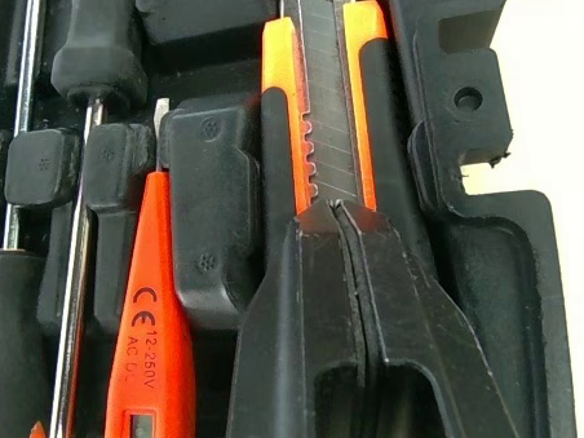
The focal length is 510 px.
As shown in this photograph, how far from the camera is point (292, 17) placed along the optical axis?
0.116m

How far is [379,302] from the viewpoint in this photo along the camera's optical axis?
67 mm

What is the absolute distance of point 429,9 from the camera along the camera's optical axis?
9.8 centimetres

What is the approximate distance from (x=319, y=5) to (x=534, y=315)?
7.9cm

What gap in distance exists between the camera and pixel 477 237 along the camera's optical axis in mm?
91

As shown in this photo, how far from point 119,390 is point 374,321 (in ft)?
0.212

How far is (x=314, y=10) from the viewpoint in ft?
0.377

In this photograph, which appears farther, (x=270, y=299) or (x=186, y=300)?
(x=186, y=300)

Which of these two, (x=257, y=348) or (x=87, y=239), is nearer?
(x=257, y=348)

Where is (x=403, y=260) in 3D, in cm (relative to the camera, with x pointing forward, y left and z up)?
(8.0, -1.7, -0.6)

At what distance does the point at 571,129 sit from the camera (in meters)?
0.112

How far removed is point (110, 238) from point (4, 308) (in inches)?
1.18

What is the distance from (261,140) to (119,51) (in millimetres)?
45

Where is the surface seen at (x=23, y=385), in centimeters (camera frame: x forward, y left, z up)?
(11.7, 6.1, -3.8)

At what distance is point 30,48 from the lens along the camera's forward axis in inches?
5.52

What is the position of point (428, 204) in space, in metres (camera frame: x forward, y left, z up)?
(0.096, -0.025, 0.003)

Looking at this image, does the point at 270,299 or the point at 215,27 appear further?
the point at 215,27

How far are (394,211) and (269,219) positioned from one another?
26mm

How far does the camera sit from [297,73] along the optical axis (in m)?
0.111

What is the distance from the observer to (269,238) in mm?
105

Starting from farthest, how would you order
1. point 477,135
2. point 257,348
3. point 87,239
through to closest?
1. point 87,239
2. point 477,135
3. point 257,348

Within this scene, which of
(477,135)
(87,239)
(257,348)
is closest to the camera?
(257,348)

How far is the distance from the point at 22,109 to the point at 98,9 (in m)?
0.035
